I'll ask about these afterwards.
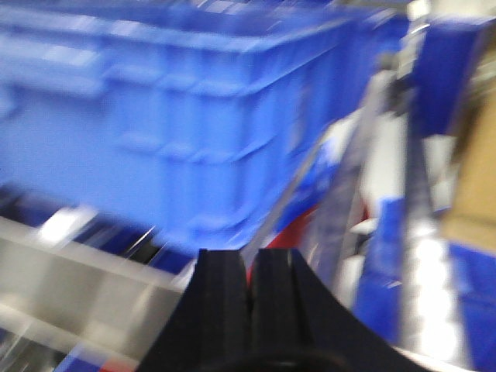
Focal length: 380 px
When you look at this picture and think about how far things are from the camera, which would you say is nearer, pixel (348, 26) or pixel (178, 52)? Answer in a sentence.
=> Of pixel (348, 26) and pixel (178, 52), nearest the camera position is pixel (178, 52).
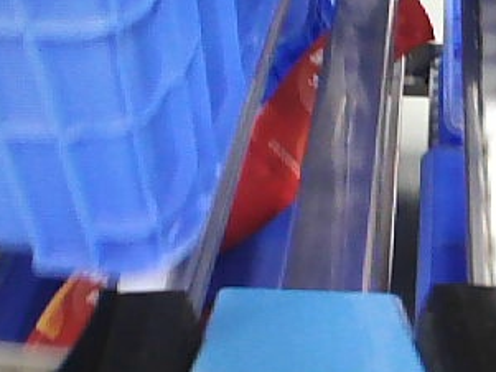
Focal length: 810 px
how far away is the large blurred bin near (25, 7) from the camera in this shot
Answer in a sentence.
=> From the look of it, the large blurred bin near (25, 7) is 29.7 cm from the camera.
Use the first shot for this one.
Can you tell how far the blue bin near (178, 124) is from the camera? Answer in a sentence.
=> The blue bin near (178, 124) sits 26.8 cm from the camera.
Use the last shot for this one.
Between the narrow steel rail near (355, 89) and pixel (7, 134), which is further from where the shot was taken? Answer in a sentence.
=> Comparing how far pixel (7, 134) and the narrow steel rail near (355, 89) are from the camera, the farther is the narrow steel rail near (355, 89).
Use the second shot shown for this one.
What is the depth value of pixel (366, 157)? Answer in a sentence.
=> Pixel (366, 157) lies at roughly 41.3 cm from the camera.
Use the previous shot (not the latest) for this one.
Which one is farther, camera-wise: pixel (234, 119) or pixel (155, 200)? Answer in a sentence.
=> Given pixel (234, 119) and pixel (155, 200), the farther one from the lens is pixel (155, 200).
